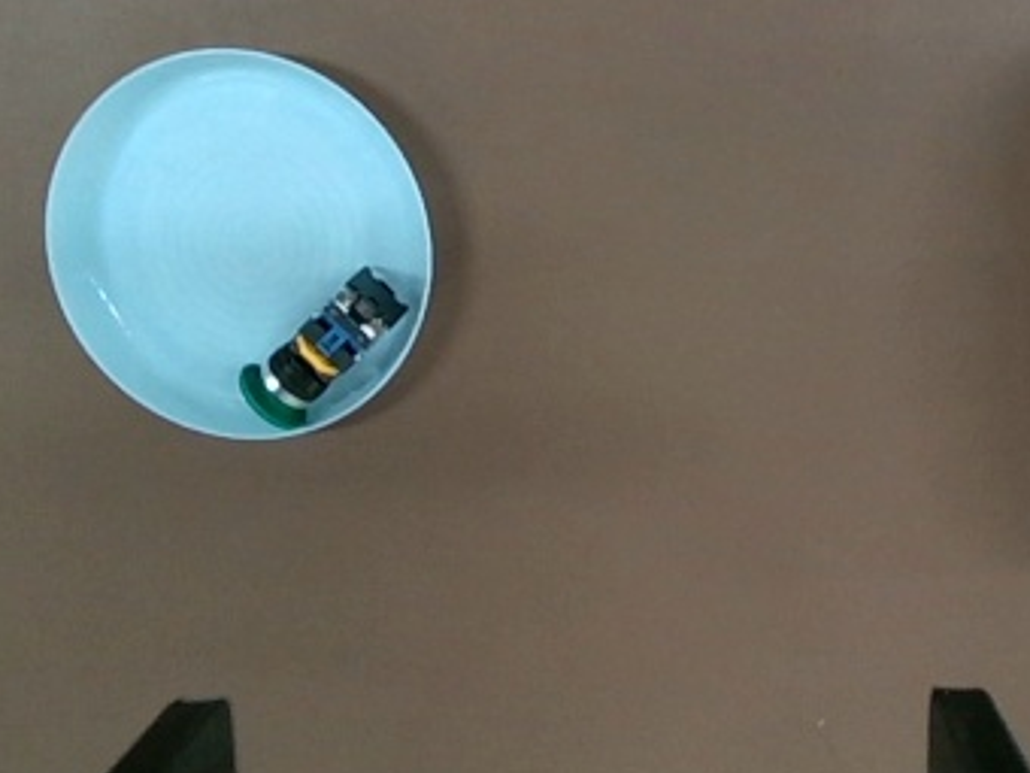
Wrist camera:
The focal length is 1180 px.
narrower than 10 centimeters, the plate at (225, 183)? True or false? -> False
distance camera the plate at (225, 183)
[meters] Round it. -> 0.56 meters
